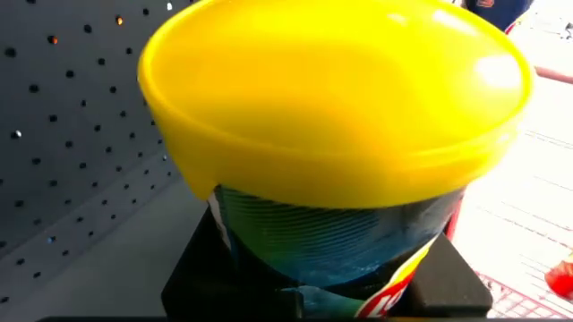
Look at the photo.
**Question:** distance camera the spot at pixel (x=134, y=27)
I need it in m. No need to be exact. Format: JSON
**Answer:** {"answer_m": 0.24}

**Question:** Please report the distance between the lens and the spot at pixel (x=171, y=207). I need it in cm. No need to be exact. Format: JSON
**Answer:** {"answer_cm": 32}

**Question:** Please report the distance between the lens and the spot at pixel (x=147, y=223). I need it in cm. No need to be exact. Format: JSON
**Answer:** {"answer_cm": 30}

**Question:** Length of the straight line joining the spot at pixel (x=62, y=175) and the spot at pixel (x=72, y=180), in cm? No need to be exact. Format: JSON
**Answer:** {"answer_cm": 1}

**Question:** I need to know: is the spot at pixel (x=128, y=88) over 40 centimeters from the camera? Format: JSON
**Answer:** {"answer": false}

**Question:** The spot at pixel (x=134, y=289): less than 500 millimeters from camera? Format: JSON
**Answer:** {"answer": true}

